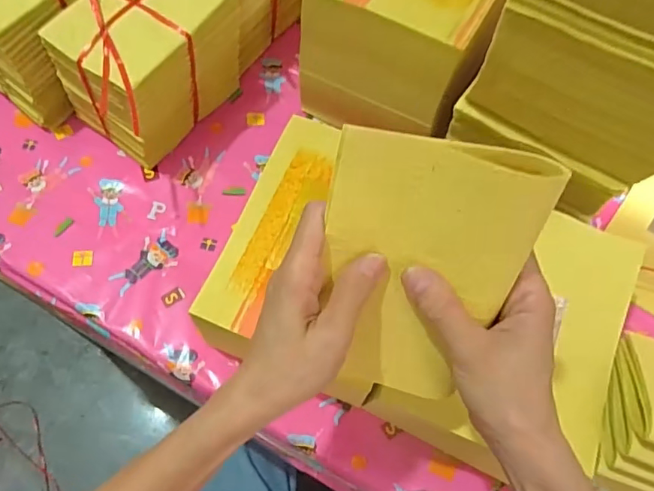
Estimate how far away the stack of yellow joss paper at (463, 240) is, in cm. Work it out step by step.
Edge pixels: (435, 138), (435, 399)
True size ≈ 15.6 cm
Apparent size = 399 − 138 = 261 px
Focal length ≈ 500 px
Distance = focal length × true size / apparent size = 500 × 15.6 / 261 = 29.9 cm
